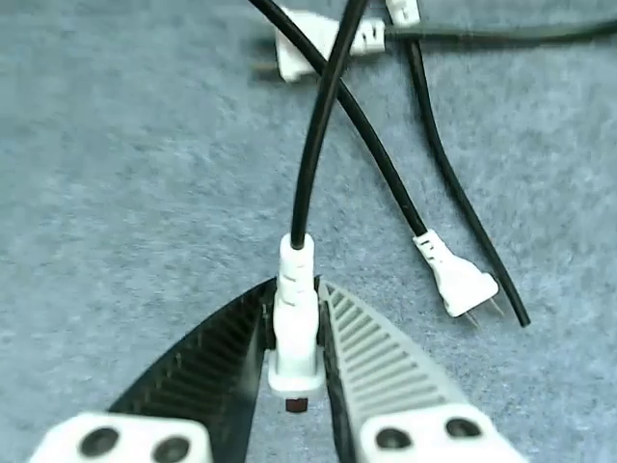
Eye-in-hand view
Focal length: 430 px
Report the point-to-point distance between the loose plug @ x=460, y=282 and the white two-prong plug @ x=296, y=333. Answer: 0.098m
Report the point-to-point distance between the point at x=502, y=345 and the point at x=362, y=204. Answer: 0.097m
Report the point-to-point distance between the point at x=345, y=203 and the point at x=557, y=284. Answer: 0.101m
